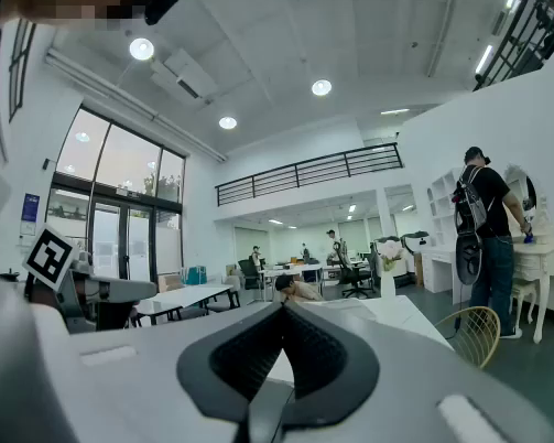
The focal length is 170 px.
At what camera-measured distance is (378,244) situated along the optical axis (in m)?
3.033

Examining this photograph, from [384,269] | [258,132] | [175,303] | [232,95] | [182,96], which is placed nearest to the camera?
[384,269]

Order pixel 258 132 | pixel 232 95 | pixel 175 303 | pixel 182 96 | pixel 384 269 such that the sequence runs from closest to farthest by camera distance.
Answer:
pixel 384 269 < pixel 175 303 < pixel 182 96 < pixel 232 95 < pixel 258 132

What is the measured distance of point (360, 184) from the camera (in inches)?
150.81

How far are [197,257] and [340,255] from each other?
405.7cm

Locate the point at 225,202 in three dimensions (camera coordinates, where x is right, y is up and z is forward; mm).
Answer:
(-1809, 670, 5673)

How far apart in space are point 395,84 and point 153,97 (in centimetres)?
688.2

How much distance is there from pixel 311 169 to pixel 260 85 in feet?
9.257

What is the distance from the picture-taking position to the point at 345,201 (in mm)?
4596

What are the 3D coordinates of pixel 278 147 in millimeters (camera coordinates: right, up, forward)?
(23, 2395, 5086)

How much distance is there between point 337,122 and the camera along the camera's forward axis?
4426 mm

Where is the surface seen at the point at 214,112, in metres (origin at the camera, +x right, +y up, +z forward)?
(-2.089, 3.547, 4.736)

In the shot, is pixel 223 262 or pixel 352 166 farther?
pixel 223 262

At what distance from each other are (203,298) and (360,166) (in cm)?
449.4

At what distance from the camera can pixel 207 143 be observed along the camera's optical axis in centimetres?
525.7

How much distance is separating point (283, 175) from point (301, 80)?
2.862 meters

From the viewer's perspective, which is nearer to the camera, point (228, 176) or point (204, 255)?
point (204, 255)

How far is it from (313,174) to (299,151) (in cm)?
90.7

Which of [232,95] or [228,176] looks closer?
[232,95]

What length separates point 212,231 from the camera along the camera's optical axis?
5409 mm

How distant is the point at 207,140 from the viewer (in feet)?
17.194

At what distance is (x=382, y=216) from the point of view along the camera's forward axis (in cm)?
356.2

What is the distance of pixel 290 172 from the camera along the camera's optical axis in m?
4.799
